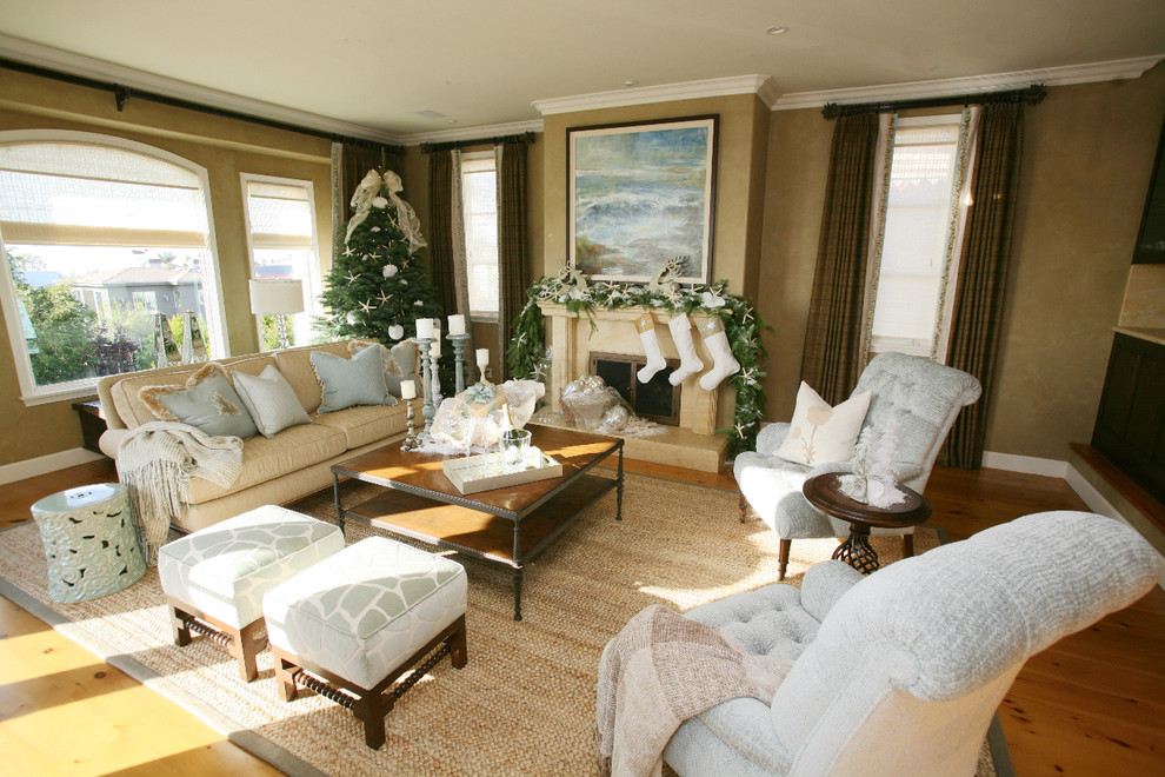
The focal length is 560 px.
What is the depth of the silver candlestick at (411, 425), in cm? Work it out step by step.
Edge pixels: (413, 400), (409, 451)
Real size: about 28.2 cm
Size in the image = sqrt((413 - 409)^2 + (451 - 400)^2) = 51 px
Depth = focal length * real size / size in the image = 560 * 28.2 / 51 = 309.6 cm
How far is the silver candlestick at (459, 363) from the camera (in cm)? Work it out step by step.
Edge pixels: (454, 334), (463, 391)
Real size: about 33.3 cm
Size in the image = sqrt((463 - 454)^2 + (391 - 334)^2) = 58 px
Depth = focal length * real size / size in the image = 560 * 33.3 / 58 = 321.5 cm
